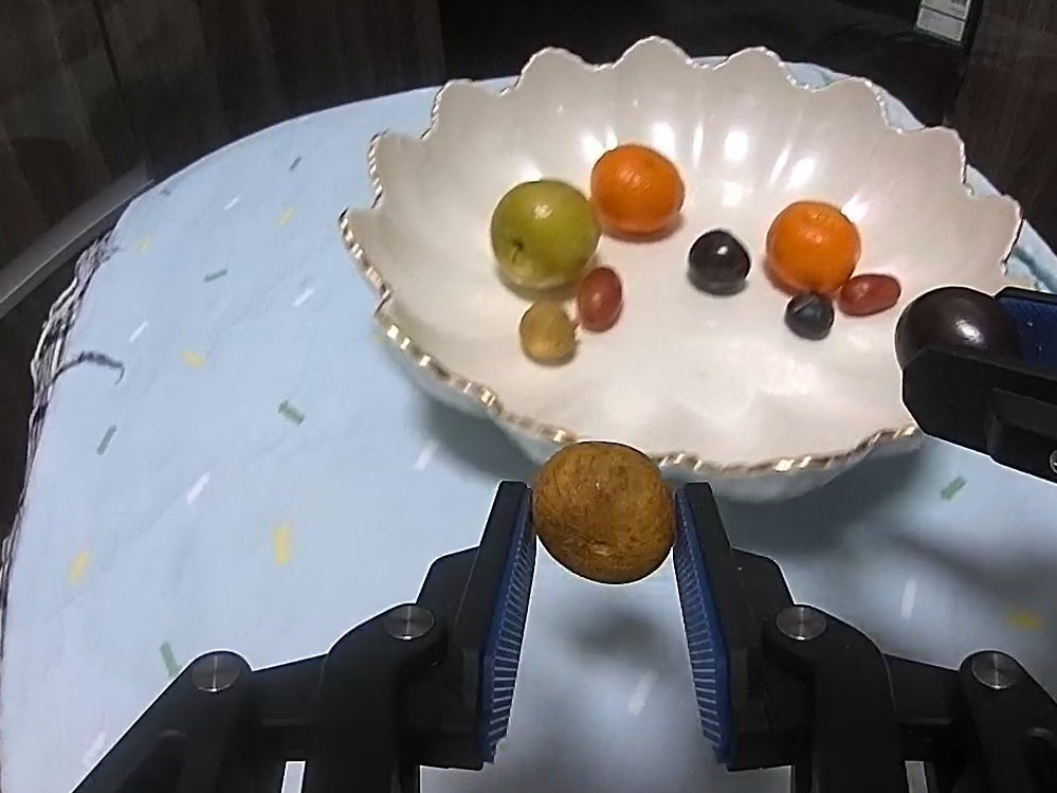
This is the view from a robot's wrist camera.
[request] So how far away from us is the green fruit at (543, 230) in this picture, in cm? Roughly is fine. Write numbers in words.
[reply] Twenty-six centimetres
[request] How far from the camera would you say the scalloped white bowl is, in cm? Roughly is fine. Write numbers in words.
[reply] Twenty-five centimetres
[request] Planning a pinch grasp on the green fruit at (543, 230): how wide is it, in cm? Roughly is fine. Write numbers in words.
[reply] Five centimetres
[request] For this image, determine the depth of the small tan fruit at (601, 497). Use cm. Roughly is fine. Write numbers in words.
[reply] Eleven centimetres
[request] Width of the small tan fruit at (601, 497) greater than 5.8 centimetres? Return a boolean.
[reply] False
